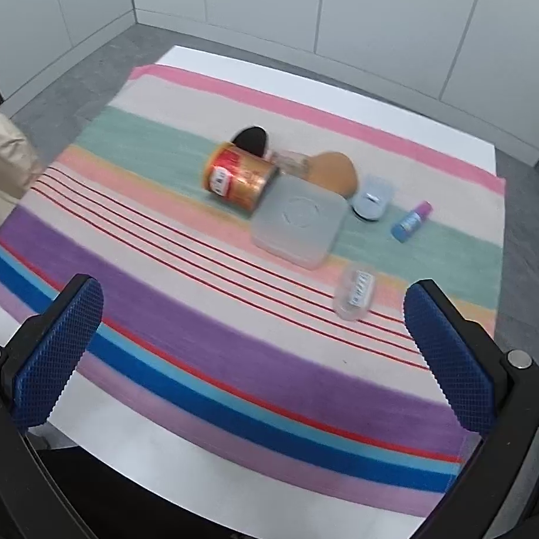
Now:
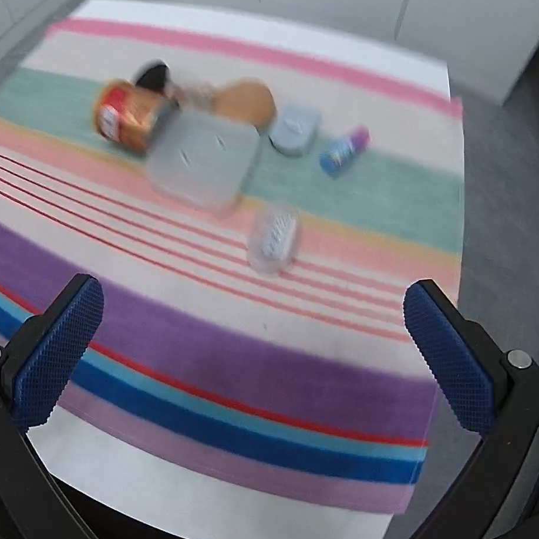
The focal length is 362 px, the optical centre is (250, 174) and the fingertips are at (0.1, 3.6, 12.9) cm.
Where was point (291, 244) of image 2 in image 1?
[369, 298]
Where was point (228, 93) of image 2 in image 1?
[319, 164]
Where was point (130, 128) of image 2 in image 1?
[240, 189]
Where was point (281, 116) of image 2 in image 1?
[362, 187]
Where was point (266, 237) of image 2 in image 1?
[352, 291]
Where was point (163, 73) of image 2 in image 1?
[264, 140]
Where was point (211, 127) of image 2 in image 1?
[307, 194]
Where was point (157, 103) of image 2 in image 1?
[267, 171]
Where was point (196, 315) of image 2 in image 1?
[288, 351]
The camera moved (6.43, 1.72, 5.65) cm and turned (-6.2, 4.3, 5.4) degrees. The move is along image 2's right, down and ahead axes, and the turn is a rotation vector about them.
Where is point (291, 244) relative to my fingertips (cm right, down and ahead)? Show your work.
Same point in image 1: (369, 298)
Lens distortion: too large to triangulate
Depth by eye ≈ 26.8 cm
Right of the camera = (x - centre x) × depth / focal length = (291 - 250) × 26.8 / 362 = 3.0 cm
Down from the camera = (y - centre y) × depth / focal length = (244 - 174) × 26.8 / 362 = 5.2 cm
From the fingertips = (right, down, depth) - fingertips = (3.0, 5.2, 26.8) - (0.1, 3.6, 12.9) = (2.9, 1.6, 13.9) cm
Between the fingers? no
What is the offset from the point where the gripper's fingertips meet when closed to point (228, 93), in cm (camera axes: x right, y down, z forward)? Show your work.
Same point in image 1: (319, 164)
Lens distortion: small
Corrected for the turn = (319, 164) rotated by (6.2, -4.3, -5.4) degrees = (289, 120)
Parallax in x = 289 - 228 = 61 px
Pixels from centre = 289 - 250 = 39 px
Depth = (focal length × move right - pixels from centre × move ahead) / parallax = (362 × 6.43 - 39 × 5.65) / 61 = (2327.66 - 220.35) / 61 = 2107.31 / 61 = 34.5 cm
Right of the camera ≈ -2.1 cm
Down from the camera ≈ -7.9 cm
From the fingertips = (right, down, depth) - fingertips = (-2.1, -7.9, 34.5) - (0.1, 3.6, 12.9) = (-2.2, -11.5, 21.6) cm
Between the fingers? no
